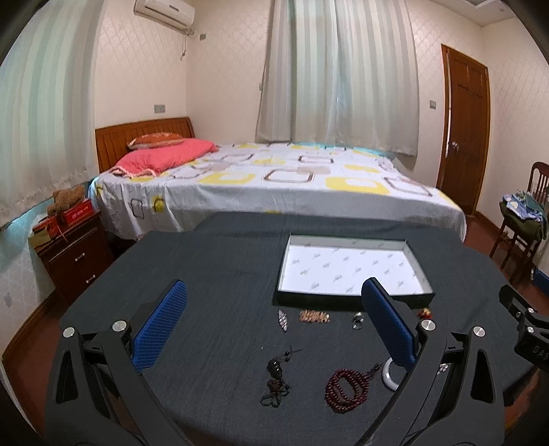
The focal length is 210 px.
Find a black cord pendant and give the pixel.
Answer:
[276,377]

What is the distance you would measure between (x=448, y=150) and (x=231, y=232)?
7.910 feet

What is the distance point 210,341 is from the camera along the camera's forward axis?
29.1 cm

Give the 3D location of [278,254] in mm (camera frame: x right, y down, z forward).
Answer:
(9, 79, 514)

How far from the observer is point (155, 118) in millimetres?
1622

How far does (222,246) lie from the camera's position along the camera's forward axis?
54.3 cm

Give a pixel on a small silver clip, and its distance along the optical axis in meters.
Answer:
(281, 320), 0.331 meters

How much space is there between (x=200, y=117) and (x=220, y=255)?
2.14 metres

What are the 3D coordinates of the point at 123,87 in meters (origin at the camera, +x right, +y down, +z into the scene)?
(-1.238, -1.096, 1.123)

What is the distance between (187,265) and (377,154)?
1.98 meters

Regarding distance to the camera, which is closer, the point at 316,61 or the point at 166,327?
the point at 166,327

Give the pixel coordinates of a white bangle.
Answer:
(387, 374)

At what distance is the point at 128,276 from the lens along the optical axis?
1.360 feet

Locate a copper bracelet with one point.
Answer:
(314, 316)

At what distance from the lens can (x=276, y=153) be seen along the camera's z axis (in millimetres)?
1552

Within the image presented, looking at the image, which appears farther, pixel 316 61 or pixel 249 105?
pixel 249 105

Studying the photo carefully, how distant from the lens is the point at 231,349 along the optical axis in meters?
0.28

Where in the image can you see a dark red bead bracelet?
(347,385)

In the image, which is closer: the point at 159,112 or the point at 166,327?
the point at 166,327

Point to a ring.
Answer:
[357, 320]

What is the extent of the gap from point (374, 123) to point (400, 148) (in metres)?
0.37

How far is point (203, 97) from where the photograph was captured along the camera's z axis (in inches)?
77.65

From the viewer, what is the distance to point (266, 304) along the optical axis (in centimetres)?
36.9
